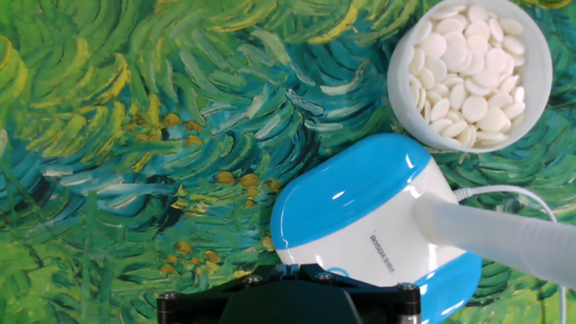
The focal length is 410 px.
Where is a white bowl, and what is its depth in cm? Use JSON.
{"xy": [536, 72], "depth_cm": 34.8}
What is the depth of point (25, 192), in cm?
32.7
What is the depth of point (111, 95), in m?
0.34
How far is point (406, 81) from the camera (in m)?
0.33
